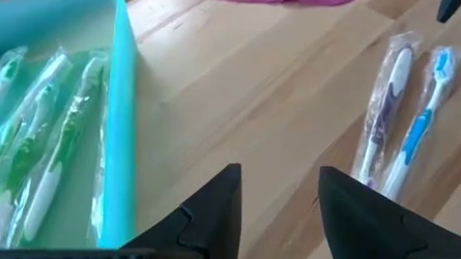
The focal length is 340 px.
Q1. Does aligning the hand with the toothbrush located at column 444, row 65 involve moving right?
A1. yes

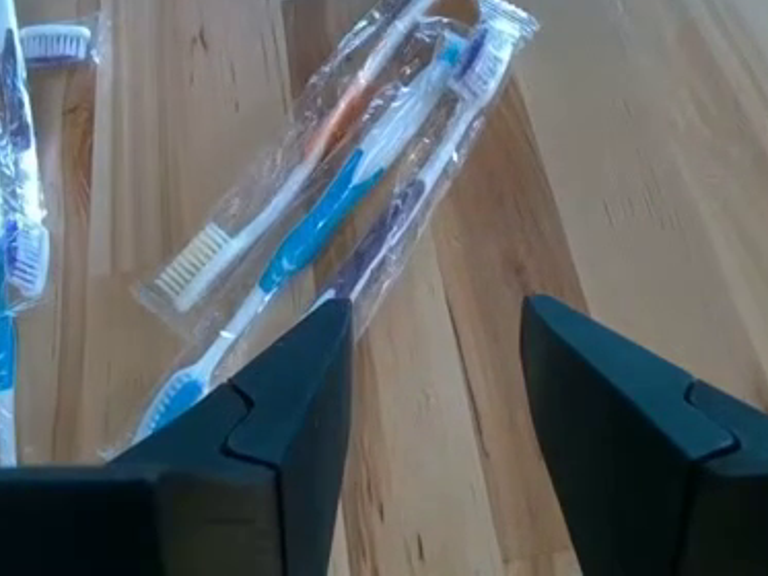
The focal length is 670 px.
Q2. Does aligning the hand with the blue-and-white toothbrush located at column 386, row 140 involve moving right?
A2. no

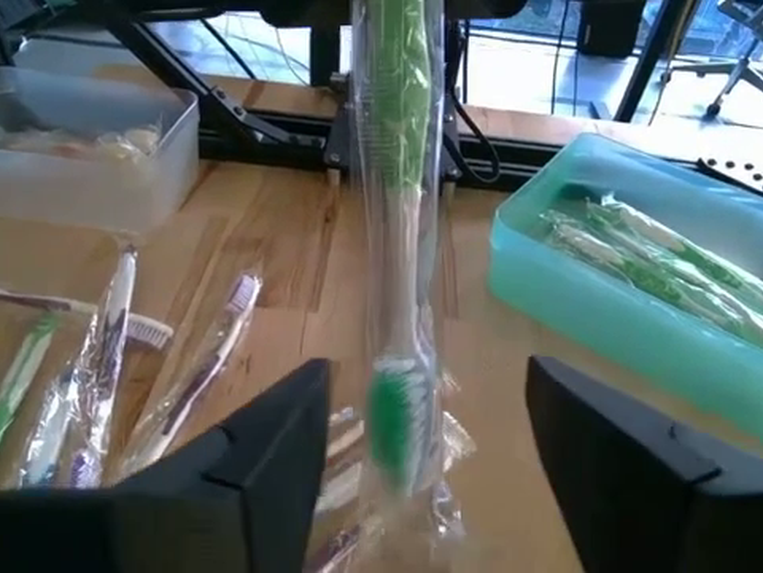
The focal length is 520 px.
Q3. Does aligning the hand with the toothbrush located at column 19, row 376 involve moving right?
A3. no

